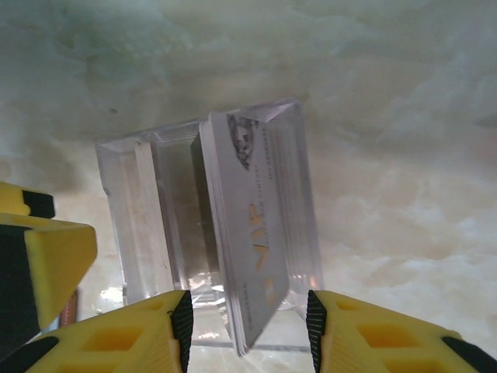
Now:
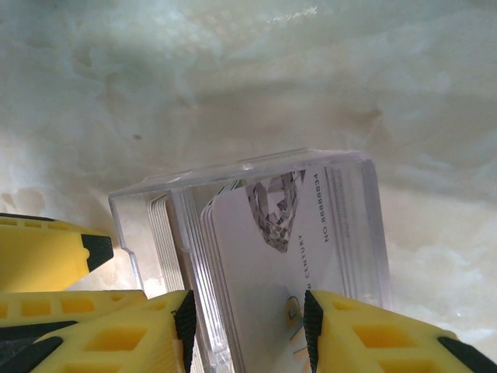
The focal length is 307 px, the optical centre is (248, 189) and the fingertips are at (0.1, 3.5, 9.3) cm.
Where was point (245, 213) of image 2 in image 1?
[227, 131]
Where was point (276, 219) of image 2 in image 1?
[242, 145]
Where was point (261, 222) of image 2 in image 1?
[234, 142]
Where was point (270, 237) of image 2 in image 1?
[239, 155]
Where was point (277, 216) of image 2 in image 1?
[243, 144]
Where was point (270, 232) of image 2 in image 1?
[239, 152]
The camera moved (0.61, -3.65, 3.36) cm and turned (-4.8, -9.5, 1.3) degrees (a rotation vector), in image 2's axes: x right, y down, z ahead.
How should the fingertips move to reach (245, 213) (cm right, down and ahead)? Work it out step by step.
Match in image 1: (227, 131)
Lens distortion: small
Without the rotation = (227, 131) rotated by (4.8, 9.5, -1.3) degrees = (277, 104)
Parallax in y = 104 - 213 = -109 px
Pixels from centre = 104 - 189 = -85 px
Depth = (focal length * move down - pixels from centre * move ahead) / parallax = (307 * (-3.65) - (-85) * 3.36) / (-109) = (-1120.55 - (-285.6)) / (-109) = -834.95 / (-109) = 7.7 cm
Right of the camera = (x - centre x) * depth / focal length = (245 - 248) * 7.7 / 307 = -0.1 cm
Down from the camera = (y - centre y) * depth / focal length = (213 - 189) * 7.7 / 307 = 0.6 cm
Offset = (right, down, depth) - fingertips = (-0.1, 0.6, 7.7) - (0.1, 3.5, 9.3) = (-0.2, -2.9, -1.6) cm
Between the fingers? no
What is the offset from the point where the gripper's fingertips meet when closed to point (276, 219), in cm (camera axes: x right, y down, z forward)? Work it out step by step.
Match in image 1: (242, 145)
Lens distortion: small
Without the rotation = (242, 145) rotated by (4.8, 9.5, -1.3) degrees = (292, 117)
Parallax in y = 117 - 219 = -102 px
Pixels from centre = 117 - 189 = -72 px
Depth = (focal length * move down - pixels from centre * move ahead) / parallax = (307 * (-3.65) - (-72) * 3.36) / (-102) = (-1120.55 - (-241.92)) / (-102) = -878.63 / (-102) = 8.6 cm
Right of the camera = (x - centre x) * depth / focal length = (276 - 248) * 8.6 / 307 = 0.8 cm
Down from the camera = (y - centre y) * depth / focal length = (219 - 189) * 8.6 / 307 = 0.8 cm
Offset = (right, down, depth) - fingertips = (0.8, 0.8, 8.6) - (0.1, 3.5, 9.3) = (0.7, -2.7, -0.7) cm
Between the fingers? no
